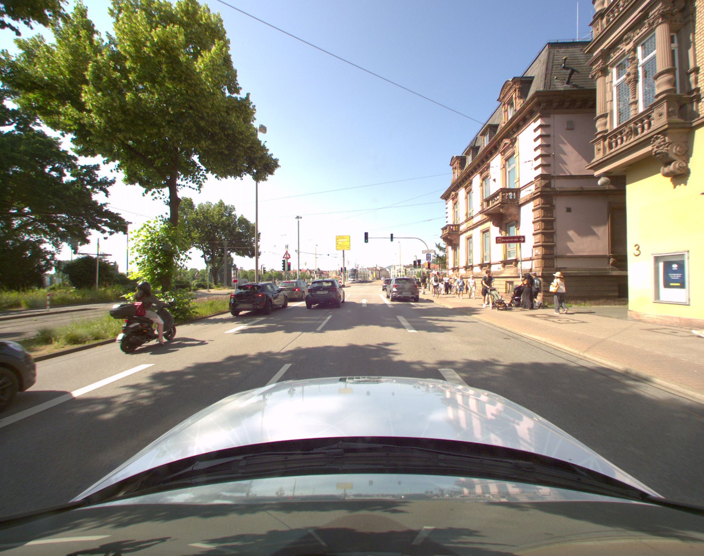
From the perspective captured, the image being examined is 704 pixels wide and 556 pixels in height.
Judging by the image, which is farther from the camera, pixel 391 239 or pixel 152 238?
pixel 391 239

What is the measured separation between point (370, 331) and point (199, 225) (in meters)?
39.4

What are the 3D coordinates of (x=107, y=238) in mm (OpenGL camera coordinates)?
(-29835, 4451, -31542)

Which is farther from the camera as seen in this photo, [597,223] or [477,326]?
[597,223]

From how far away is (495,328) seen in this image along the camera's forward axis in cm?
795

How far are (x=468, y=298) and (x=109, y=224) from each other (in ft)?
125

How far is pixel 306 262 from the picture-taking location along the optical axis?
65.0 m

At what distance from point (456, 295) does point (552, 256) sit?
26.7ft

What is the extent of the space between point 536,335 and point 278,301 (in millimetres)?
10591

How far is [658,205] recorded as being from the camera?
7813mm

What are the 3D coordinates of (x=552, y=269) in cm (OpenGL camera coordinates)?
(962, 32, -1294)

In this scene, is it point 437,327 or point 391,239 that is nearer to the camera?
point 437,327

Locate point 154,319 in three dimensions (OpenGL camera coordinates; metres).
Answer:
(-5.00, -1.05, -6.50)

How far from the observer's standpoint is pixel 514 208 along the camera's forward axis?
1495 centimetres

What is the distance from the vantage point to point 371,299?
693 inches

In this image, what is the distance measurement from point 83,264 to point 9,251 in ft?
29.5

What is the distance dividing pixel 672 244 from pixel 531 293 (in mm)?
4683

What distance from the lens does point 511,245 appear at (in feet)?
54.3

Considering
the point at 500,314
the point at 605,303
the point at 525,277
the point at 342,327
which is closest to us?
the point at 342,327

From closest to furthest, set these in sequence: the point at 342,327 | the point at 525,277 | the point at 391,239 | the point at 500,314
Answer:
the point at 342,327, the point at 500,314, the point at 525,277, the point at 391,239

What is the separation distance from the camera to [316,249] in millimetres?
72777

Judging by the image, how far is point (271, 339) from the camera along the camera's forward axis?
268 inches

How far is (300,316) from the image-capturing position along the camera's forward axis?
35.3 feet
